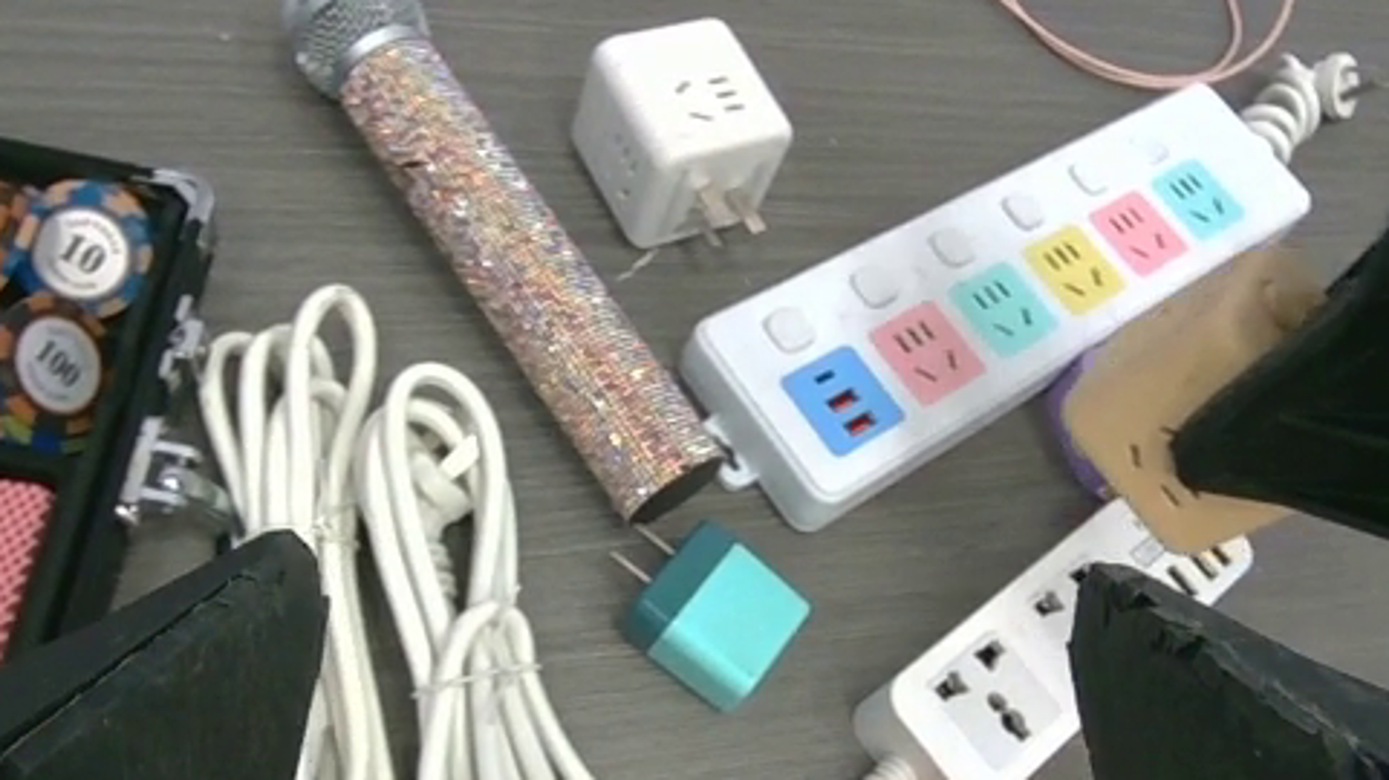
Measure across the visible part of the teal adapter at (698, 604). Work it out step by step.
True span ≈ 4.5 cm
Endpoints: (656, 659), (745, 546)
Apparent span = √((745 - 656)² + (659 - 546)²) = 144 px
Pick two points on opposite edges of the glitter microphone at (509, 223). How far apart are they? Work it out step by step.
True span ≈ 3.7 cm
Endpoints: (453, 261), (544, 200)
Apparent span = √((544 - 453)² + (261 - 200)²) = 110 px
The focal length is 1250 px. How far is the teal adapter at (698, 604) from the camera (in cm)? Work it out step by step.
Depth = focal length · true span / apparent span = 1250 · 4.5 / 144 = 39.1 cm
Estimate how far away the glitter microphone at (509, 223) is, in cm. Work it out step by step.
Depth = focal length · true span / apparent span = 1250 · 3.7 / 110 = 42.0 cm
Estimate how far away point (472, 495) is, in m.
0.377
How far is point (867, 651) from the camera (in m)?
0.419
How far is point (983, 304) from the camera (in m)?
0.465
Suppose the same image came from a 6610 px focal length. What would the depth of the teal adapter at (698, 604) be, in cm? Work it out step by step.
Depth = focal length · true span / apparent span = 6610 · 4.5 / 144 = 206.6 cm
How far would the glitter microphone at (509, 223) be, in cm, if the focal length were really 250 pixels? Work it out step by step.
Depth = focal length · true span / apparent span = 250 · 3.7 / 110 = 8.4 cm
